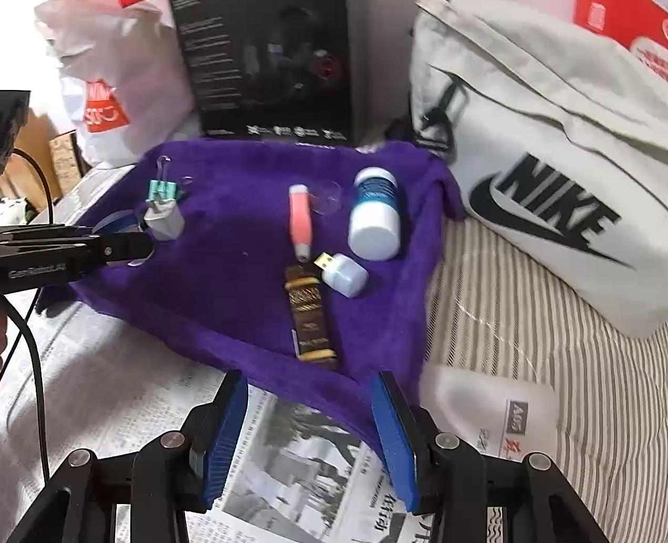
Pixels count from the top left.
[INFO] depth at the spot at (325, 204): 28.4cm.
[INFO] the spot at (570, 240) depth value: 19.1cm.
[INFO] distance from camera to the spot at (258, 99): 33.9cm.
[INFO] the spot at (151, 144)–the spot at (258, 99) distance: 16.7cm.
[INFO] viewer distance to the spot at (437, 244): 21.7cm.
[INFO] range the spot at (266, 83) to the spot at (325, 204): 17.3cm.
